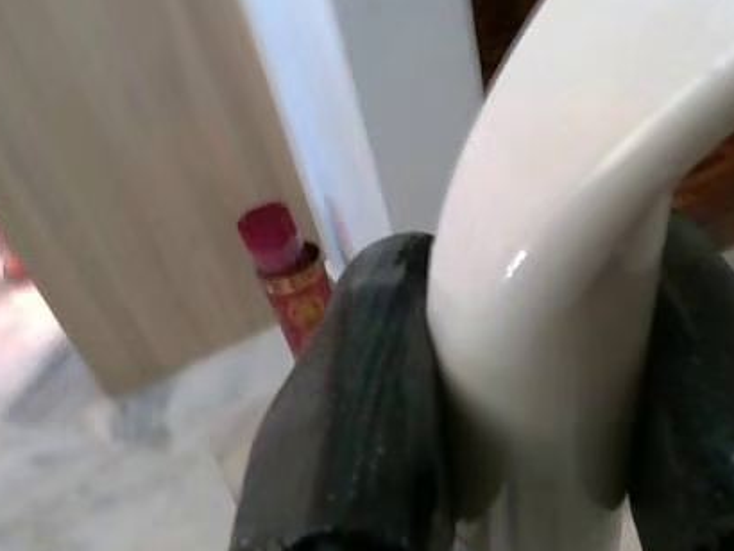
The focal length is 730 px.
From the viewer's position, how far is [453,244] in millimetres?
62

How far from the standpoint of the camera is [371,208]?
2.963 feet

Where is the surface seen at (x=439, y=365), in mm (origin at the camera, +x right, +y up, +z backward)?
(7, -8, -66)

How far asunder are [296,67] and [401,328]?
2.954 feet

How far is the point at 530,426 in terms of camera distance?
0.063m

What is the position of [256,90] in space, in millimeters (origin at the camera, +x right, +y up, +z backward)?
(-165, 287, -1143)

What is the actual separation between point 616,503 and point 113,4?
3.535 ft

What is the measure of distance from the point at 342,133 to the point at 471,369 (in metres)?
0.842

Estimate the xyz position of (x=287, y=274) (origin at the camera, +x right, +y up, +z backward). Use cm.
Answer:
(-11.2, 0.3, -108.6)

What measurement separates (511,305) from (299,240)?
1.046m

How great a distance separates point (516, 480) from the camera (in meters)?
0.069

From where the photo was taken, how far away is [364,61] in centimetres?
77.5

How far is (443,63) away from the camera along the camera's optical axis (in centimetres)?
80.5

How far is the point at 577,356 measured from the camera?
0.058m

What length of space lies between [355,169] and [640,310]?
2.792ft

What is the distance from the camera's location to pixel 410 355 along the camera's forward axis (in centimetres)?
6.4

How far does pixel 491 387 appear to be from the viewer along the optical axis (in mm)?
62

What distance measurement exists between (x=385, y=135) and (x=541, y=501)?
77.2 cm
